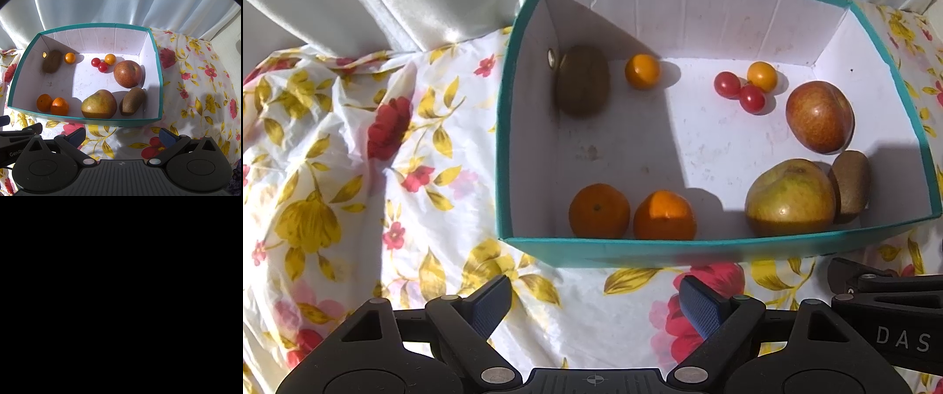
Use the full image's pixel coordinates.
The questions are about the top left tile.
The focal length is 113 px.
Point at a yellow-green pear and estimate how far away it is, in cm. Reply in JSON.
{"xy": [99, 104], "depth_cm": 19.1}
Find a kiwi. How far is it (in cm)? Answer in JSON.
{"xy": [132, 101], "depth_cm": 22.1}
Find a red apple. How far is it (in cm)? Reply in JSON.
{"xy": [128, 74], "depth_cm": 23.3}
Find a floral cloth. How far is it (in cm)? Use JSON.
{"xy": [203, 90], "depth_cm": 30.0}
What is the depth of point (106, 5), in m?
0.248
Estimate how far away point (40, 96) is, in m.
0.222
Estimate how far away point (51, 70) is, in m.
0.257
